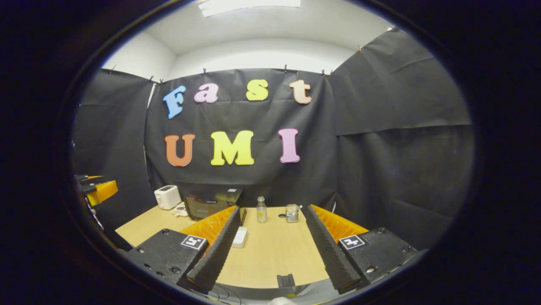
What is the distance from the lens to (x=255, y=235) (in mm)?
571

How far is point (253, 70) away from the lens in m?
1.041

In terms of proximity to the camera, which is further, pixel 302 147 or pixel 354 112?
pixel 302 147

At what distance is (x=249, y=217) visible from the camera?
77.9cm

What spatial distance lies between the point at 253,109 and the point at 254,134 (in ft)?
0.779

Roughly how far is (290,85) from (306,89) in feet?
0.508

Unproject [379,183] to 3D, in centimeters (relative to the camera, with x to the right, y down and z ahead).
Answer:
(64.5, 18.2, 58.8)

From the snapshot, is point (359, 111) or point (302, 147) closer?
point (359, 111)

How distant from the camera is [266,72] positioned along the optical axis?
3.456ft

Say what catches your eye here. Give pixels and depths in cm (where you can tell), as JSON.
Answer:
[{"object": "glass jar", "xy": [291, 213]}, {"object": "oven", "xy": [213, 203], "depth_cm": 63.0}, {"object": "table", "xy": [270, 254], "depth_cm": 41.6}, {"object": "small bottle", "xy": [261, 209], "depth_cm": 70.2}]

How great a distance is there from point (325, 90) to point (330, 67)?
441 mm

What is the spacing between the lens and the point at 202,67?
0.991 metres

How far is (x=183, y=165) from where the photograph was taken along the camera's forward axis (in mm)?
928

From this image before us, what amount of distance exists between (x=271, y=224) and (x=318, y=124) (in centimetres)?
92.6

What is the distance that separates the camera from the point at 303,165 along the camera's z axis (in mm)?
1051

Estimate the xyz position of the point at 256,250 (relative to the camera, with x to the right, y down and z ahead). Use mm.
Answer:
(-59, 457, 441)

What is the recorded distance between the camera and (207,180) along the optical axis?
98.2 cm

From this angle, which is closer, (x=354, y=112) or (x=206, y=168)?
(x=354, y=112)
